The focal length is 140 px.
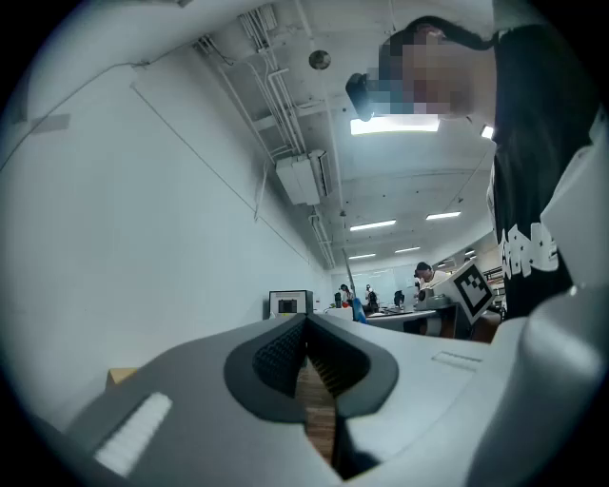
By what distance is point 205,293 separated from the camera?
843mm

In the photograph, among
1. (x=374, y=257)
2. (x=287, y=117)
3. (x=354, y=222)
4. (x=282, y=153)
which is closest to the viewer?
(x=287, y=117)

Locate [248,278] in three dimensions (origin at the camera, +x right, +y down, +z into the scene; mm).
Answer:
(-551, 364, 1361)

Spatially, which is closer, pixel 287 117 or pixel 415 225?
pixel 287 117

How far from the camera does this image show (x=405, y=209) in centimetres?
419.5

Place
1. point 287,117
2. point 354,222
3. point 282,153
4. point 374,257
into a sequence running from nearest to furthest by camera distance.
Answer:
point 287,117
point 282,153
point 354,222
point 374,257

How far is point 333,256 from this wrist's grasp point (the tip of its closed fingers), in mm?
6384

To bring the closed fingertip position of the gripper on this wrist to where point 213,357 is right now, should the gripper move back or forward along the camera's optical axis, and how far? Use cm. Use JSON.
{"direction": "back", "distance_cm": 6.2}

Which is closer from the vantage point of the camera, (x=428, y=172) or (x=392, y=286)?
(x=428, y=172)

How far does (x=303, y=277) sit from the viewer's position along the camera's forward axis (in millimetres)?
3262

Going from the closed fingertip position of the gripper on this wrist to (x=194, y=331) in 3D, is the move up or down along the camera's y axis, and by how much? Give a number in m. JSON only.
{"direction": "down", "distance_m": 0.509}

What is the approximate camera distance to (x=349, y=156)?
2.403m

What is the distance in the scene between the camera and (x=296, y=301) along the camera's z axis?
1.407 m

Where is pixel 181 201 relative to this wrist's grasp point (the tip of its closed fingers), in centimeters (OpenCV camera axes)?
(-80.7, -31.9, 64.2)

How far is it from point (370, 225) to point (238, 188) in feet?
10.765

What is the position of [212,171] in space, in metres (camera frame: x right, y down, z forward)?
(-0.779, -0.601, 1.036)

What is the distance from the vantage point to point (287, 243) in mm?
2640

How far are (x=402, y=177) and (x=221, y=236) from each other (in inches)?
143.99

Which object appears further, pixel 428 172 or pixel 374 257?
pixel 374 257

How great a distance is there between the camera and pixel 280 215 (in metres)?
2.473

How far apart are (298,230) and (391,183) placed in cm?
268.8

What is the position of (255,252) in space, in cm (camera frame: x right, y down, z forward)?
(-54.4, 12.0, 156.2)

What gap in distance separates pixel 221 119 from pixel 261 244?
1481mm

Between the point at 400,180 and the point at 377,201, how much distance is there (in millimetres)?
918

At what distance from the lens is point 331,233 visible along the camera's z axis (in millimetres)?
5584

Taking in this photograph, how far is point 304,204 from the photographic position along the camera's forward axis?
3935mm

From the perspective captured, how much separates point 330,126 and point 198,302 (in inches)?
86.16
